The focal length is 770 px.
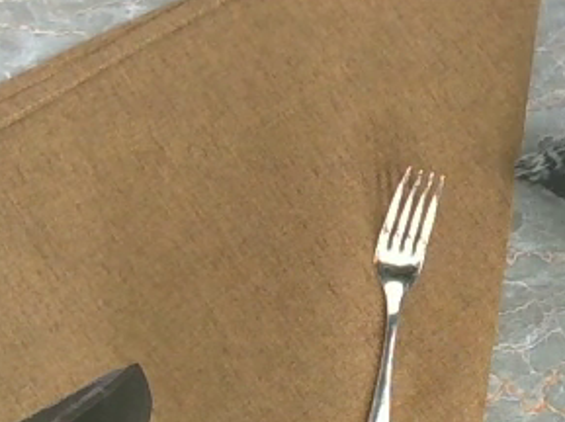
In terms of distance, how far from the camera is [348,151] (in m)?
0.405

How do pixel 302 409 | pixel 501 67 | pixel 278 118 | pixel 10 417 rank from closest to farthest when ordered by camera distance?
pixel 10 417 → pixel 302 409 → pixel 278 118 → pixel 501 67

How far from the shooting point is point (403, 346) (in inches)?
15.35

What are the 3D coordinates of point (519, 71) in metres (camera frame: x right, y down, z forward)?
(0.136, -0.080, 0.437)

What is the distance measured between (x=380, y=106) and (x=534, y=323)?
0.480 feet

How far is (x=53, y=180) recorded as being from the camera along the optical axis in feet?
1.220

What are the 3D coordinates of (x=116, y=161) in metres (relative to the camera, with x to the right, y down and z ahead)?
(-0.078, -0.023, 0.379)

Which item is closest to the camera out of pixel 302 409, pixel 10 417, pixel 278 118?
pixel 10 417

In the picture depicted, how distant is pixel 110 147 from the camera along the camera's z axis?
1.248 ft

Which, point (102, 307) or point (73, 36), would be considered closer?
point (102, 307)

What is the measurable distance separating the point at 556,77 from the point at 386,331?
0.610 ft

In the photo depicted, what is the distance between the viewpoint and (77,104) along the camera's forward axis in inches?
15.01

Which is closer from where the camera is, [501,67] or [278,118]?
[278,118]

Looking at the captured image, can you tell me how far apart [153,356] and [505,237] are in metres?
0.198

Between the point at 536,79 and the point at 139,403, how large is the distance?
361mm

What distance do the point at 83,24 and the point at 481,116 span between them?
212mm

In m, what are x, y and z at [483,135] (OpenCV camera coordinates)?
(0.112, -0.042, 0.424)

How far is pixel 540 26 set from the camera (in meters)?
0.448

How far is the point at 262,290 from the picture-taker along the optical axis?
0.381 m

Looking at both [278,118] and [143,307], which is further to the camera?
[278,118]

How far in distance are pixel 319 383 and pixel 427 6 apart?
217mm

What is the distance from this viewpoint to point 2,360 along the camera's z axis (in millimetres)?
351

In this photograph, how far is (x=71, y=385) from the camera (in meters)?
0.354
